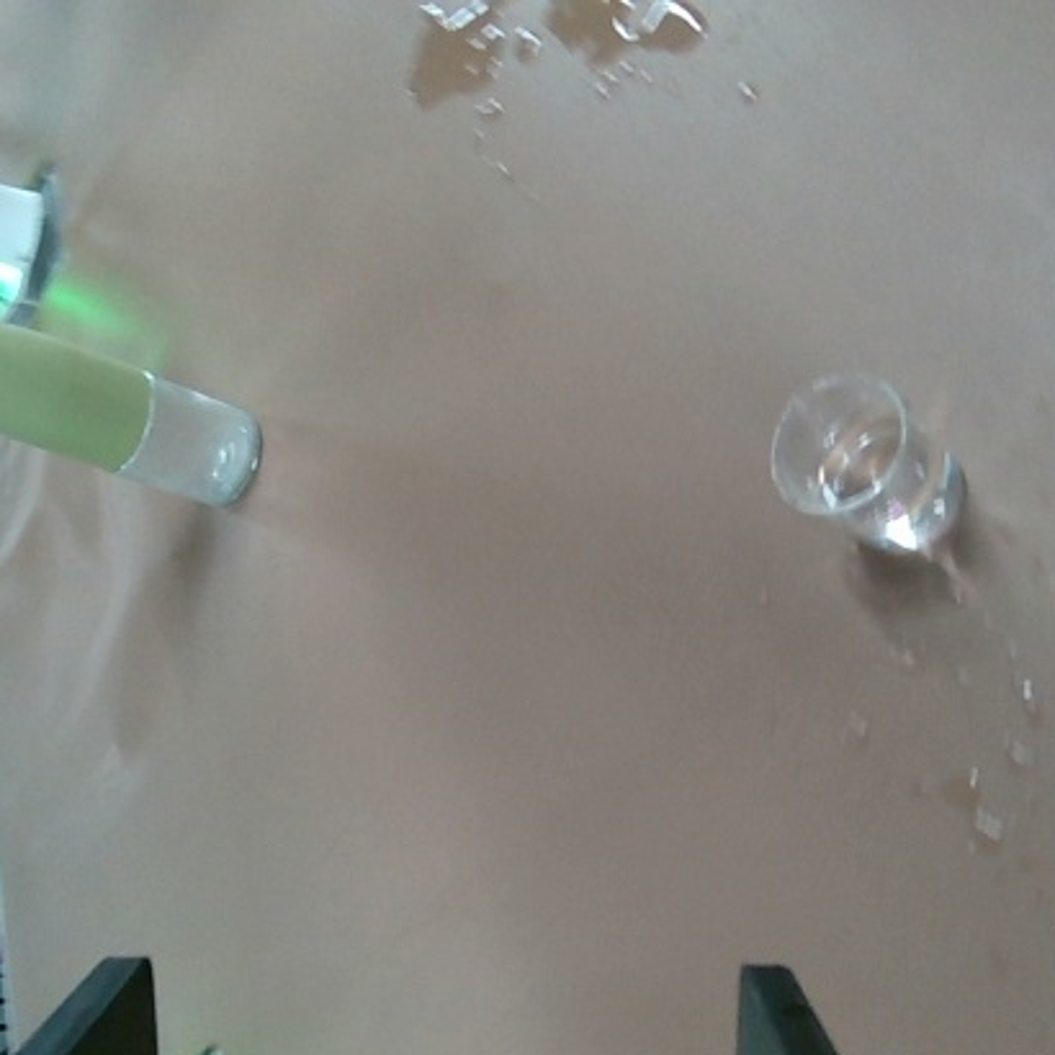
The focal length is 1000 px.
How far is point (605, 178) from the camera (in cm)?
51.7
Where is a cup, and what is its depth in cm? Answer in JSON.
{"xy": [855, 464], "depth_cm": 39.0}
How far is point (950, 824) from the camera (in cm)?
34.1
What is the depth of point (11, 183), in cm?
122.0
